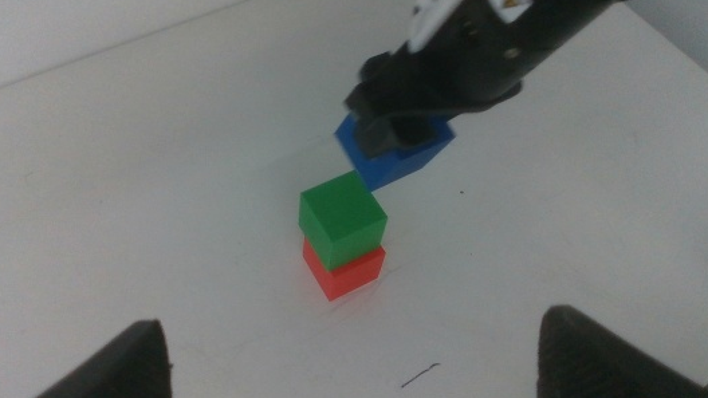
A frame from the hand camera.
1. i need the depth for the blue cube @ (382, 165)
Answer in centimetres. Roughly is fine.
37 cm.
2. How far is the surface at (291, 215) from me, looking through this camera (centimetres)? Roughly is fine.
57 cm.
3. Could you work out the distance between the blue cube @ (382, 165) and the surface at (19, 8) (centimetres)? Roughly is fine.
40 cm.
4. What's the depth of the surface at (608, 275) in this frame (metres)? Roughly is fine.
0.56 m.
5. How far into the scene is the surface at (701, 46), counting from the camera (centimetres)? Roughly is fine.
82 cm.
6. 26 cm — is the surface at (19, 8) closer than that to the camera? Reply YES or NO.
NO.
